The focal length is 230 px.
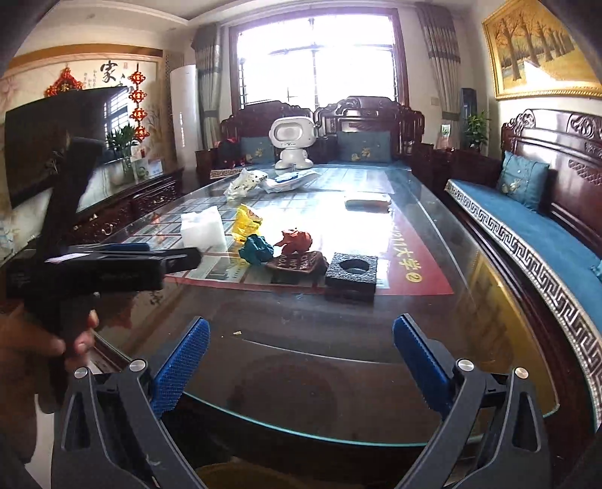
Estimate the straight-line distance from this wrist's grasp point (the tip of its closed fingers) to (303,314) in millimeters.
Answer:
135

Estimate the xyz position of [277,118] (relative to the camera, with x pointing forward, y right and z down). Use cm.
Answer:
(214.9, -23.9, -141.8)

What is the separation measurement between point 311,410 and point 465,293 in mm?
254

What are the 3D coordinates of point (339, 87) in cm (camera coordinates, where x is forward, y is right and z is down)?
(200.8, 42.7, -179.2)

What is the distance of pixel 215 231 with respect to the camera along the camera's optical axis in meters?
0.412

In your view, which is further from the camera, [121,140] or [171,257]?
[121,140]

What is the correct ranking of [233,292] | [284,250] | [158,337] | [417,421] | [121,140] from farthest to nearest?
[121,140]
[284,250]
[233,292]
[158,337]
[417,421]

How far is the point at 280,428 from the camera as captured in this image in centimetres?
14.3

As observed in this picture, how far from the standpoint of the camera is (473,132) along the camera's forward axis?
4.549ft

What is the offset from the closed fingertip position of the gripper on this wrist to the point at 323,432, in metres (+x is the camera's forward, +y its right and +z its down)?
(0.009, 0.017, 0.103)

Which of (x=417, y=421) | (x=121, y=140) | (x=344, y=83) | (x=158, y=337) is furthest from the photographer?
(x=344, y=83)

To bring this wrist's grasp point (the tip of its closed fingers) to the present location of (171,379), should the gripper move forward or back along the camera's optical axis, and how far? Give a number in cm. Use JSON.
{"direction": "back", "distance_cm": 6.3}

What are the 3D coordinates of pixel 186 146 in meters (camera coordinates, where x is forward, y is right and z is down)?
(2.262, -1.327, -1.234)

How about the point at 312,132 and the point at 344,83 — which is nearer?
the point at 312,132

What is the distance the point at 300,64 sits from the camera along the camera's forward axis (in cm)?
196.6

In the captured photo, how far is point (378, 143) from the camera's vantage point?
6.296 feet

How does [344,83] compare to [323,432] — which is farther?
[344,83]

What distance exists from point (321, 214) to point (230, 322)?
1.203 ft

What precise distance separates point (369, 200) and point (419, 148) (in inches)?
52.79

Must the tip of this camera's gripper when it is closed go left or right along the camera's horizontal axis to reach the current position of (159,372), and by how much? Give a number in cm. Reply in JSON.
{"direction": "left", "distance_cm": 5.1}

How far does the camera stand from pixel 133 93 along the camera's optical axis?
5.141ft

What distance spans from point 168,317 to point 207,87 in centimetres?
289.2

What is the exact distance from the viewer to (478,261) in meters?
0.322

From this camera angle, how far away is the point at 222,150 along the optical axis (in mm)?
2027

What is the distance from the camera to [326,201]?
641mm

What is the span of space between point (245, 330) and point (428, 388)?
0.209 meters

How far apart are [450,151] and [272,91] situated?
2.010m
